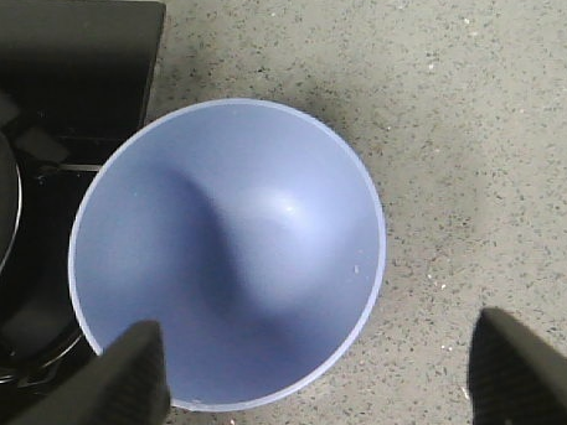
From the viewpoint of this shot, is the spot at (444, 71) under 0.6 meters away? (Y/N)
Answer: Y
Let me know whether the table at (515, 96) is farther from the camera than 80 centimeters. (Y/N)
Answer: N
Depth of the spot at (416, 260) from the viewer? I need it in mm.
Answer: 337 millimeters
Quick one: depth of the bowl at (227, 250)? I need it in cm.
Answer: 34.8 centimeters
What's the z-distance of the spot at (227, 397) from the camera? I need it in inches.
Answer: 10.5 inches
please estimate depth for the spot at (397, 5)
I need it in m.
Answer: 0.393 meters
